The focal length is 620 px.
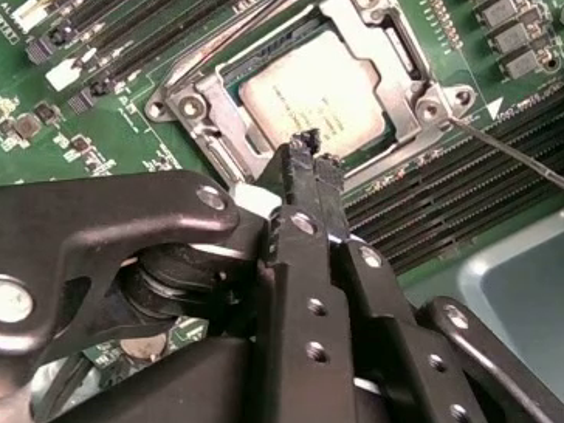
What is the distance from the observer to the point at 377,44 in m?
0.206

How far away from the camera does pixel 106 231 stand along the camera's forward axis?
91 mm

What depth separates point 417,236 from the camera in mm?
247

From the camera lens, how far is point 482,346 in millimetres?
114

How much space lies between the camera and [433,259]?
9.97 inches

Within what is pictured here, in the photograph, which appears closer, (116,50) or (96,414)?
(96,414)

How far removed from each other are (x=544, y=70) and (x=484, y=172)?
0.138ft

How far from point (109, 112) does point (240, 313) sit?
0.132 m

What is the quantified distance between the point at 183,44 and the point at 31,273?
0.147 m

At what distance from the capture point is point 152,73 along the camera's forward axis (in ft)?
0.698

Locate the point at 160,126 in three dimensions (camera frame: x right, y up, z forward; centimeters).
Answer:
(-4.4, 3.1, 22.2)

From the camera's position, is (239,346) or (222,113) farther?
(222,113)

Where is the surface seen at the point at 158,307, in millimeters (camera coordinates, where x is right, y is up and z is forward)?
(-23, -18, 113)

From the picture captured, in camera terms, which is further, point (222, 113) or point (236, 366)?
point (222, 113)

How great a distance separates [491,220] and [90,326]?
0.185 metres

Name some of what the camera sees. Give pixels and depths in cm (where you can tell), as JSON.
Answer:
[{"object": "thin wire lever", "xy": [535, 166]}, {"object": "socket", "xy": [182, 107], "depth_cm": 21.2}]

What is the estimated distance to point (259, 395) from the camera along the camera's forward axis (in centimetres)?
7.5

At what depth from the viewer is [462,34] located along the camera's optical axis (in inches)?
8.35
